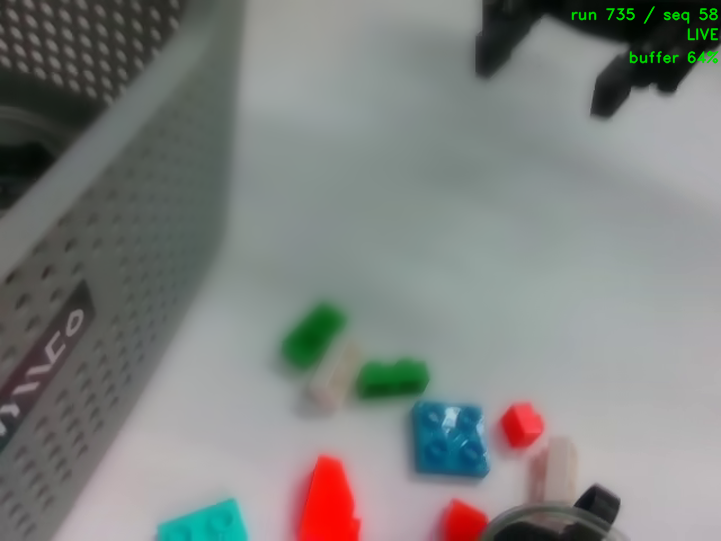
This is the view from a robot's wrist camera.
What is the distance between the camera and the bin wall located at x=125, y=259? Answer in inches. about 9.0 inches
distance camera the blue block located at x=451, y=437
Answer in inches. about 12.1 inches
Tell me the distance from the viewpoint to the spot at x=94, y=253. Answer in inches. about 8.0 inches
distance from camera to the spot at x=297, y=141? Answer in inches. about 16.9 inches
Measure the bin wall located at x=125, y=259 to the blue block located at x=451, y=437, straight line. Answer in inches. about 6.4 inches
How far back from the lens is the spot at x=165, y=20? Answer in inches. about 12.7 inches
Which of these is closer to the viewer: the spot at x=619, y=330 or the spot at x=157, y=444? the spot at x=157, y=444
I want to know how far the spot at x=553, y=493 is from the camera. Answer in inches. about 11.7 inches
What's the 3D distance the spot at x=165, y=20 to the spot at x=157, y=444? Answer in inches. about 7.6 inches
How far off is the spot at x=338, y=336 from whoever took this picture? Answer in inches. about 12.8 inches
